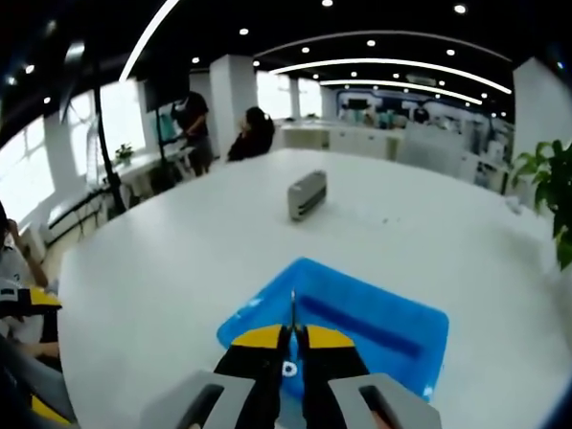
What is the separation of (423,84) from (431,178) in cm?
505.3

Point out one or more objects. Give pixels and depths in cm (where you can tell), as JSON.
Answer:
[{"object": "tweezers", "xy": [293, 308]}, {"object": "blue container", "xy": [385, 327], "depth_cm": 16.7}, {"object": "potted plant", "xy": [558, 197]}]

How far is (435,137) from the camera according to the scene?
1.019 metres

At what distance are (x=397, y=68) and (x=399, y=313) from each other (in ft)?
18.488

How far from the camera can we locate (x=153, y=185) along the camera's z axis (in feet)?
7.408

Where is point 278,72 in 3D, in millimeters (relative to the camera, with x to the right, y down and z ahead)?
(-235, -3818, 4469)

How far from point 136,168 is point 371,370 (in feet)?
7.218

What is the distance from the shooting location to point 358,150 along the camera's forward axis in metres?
2.386

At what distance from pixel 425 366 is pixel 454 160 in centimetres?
140.0

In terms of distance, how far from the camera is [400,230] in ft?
1.117

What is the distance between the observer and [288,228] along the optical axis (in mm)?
375

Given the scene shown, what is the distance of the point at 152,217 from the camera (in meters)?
0.469

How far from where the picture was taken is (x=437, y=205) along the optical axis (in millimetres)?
423

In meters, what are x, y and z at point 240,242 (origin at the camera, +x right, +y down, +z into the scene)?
(-0.078, 0.049, 0.344)

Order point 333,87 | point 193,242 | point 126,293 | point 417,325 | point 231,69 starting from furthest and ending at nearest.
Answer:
point 333,87 > point 231,69 > point 193,242 > point 126,293 > point 417,325

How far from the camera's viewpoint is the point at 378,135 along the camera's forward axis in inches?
84.90

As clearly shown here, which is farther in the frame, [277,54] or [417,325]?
[277,54]

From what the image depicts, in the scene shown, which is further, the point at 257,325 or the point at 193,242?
the point at 193,242
